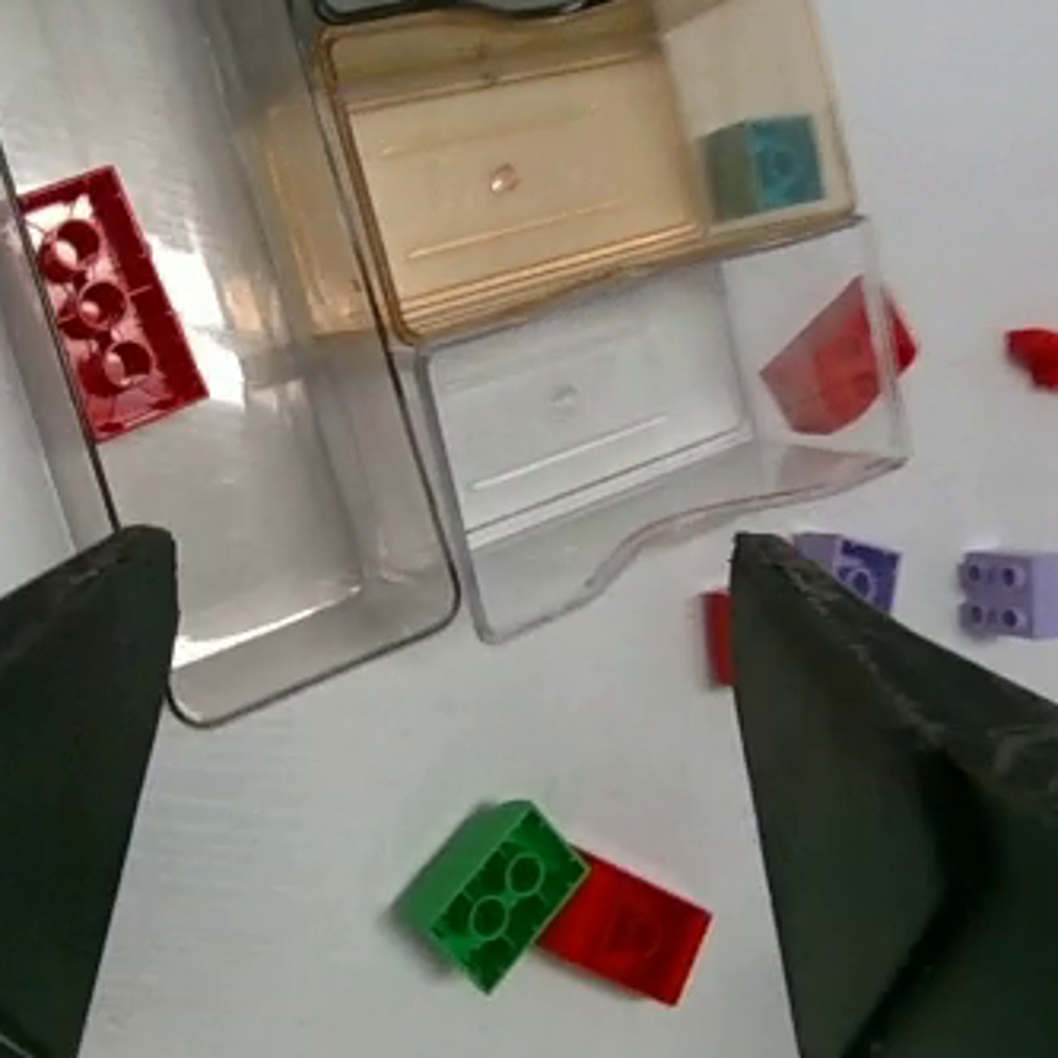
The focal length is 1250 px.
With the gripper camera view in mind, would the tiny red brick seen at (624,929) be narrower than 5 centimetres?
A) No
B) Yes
B) Yes
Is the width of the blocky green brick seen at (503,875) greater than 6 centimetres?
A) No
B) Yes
A) No
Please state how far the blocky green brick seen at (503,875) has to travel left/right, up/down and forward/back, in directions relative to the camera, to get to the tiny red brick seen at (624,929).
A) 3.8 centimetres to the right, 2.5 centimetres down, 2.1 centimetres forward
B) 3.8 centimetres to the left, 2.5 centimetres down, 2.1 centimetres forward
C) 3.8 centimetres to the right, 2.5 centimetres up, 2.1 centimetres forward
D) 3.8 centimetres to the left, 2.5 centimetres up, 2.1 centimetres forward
A) 3.8 centimetres to the right, 2.5 centimetres down, 2.1 centimetres forward
